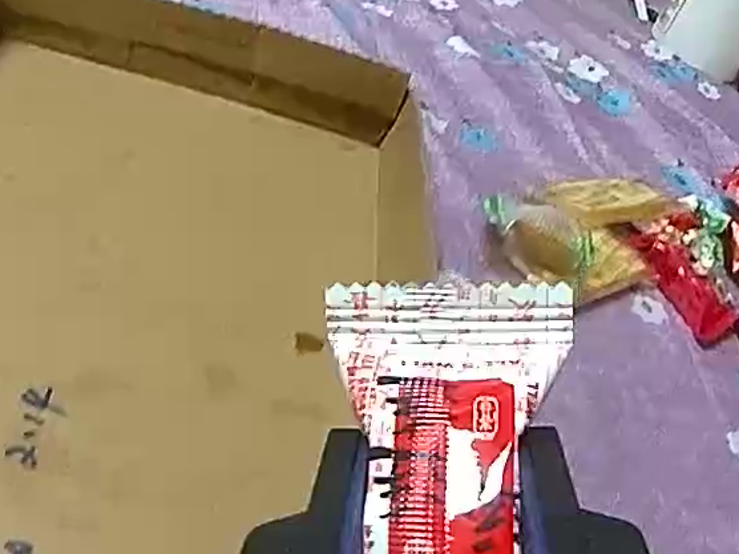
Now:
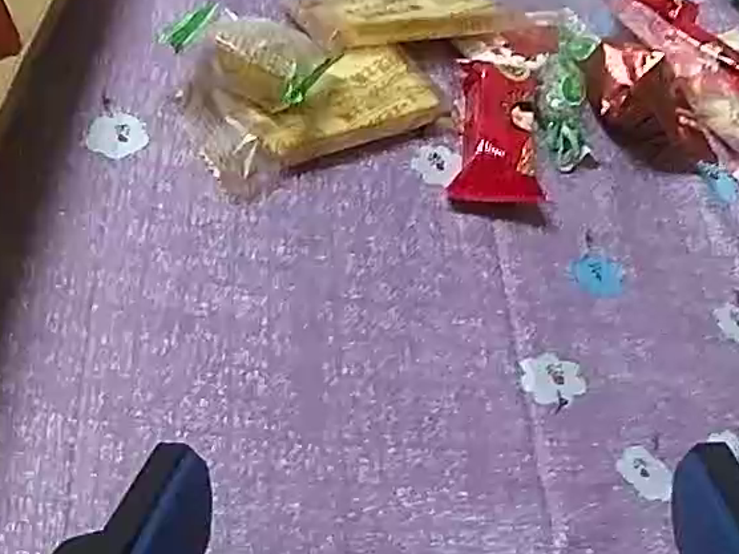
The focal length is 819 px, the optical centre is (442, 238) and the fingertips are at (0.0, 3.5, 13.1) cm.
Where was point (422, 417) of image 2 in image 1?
[682, 470]
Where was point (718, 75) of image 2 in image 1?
out of view
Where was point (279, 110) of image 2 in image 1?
[567, 272]
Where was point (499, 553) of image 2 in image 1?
out of view
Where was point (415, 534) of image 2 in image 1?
[696, 537]
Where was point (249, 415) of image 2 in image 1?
[588, 474]
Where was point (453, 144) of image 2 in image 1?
[654, 295]
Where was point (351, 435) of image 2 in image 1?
[647, 482]
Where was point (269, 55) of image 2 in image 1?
[561, 233]
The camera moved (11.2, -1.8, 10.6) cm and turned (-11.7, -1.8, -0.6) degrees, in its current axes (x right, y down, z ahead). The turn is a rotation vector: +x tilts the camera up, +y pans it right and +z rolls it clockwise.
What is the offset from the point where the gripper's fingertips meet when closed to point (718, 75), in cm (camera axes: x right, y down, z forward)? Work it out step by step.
Same point in image 1: out of view, so can't triangulate
Depth ≈ 33.7 cm
Right of the camera ≈ 12.0 cm
Down from the camera ≈ -7.1 cm
Offset = (right, down, depth) − fingertips = (12.0, -7.1, 33.7) − (0.0, 3.5, 13.1) = (12.0, -10.6, 20.6) cm
Between the fingers? no
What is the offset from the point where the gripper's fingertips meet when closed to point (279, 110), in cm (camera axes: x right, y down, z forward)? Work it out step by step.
Same point in image 1: (567, 272)
Lens distortion: small
With the camera's turn undone = (567, 272) rotated by (11.7, 1.8, 0.6) degrees = (596, 105)
Parallax in x = 596 − 279 = 317 px
Pixels from centre = 596 − 442 = 154 px
Depth = (focal length × move right − pixels from centre × move ahead) ÷ parallax = (819 × 11.2 − 154 × 10.6) ÷ 317 = (9172.8 − 1632.4) ÷ 317 = 7540.4 ÷ 317 = 23.8 cm
Right of the camera = (x − centre x) × depth ÷ focal length = (279 − 442) × 23.8 ÷ 819 = -4.7 cm
Down from the camera = (y − centre y) × depth ÷ focal length = (110 − 238) × 23.8 ÷ 819 = -3.7 cm
Offset = (right, down, depth) − fingertips = (-4.7, -3.7, 23.8) − (0.0, 3.5, 13.1) = (-4.7, -7.2, 10.7) cm
Between the fingers? no
